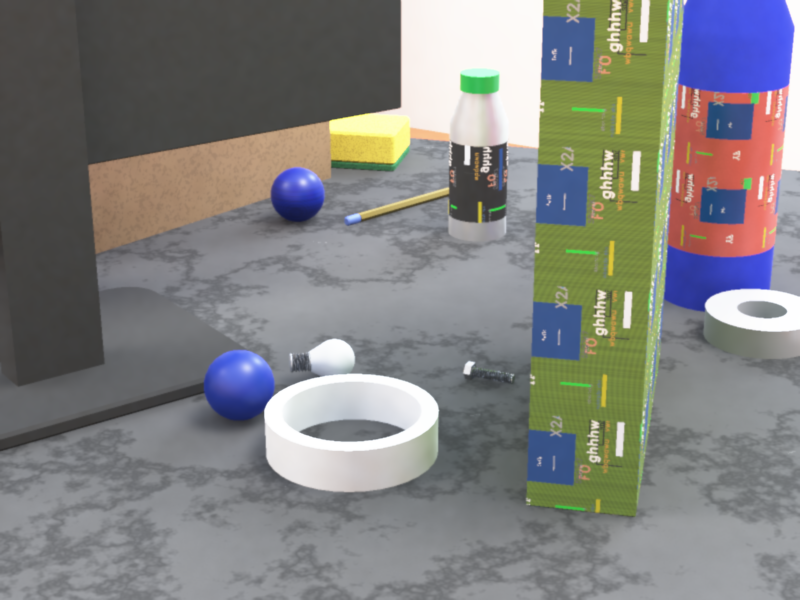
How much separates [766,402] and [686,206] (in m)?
0.168

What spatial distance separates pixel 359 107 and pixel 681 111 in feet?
0.691

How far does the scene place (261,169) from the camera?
47.68 inches

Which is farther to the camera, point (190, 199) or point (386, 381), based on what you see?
point (190, 199)

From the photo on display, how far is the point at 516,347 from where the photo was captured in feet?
3.061

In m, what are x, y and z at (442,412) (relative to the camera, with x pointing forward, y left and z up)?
(0.846, -0.024, -0.065)

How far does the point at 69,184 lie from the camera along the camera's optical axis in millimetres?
837

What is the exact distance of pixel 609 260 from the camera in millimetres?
688

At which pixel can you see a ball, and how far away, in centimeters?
[297,194], 114.1 centimeters

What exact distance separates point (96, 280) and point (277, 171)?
38.1 centimetres

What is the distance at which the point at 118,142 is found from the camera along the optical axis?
877mm

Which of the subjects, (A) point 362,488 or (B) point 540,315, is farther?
(A) point 362,488

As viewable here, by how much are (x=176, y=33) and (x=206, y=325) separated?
0.613 ft

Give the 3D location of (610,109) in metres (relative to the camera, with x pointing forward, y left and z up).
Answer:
(0.662, -0.095, 0.086)

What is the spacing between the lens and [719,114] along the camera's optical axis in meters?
0.938

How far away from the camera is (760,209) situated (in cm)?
96.5

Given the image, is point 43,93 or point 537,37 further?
point 537,37

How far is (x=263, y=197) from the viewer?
122.1 centimetres
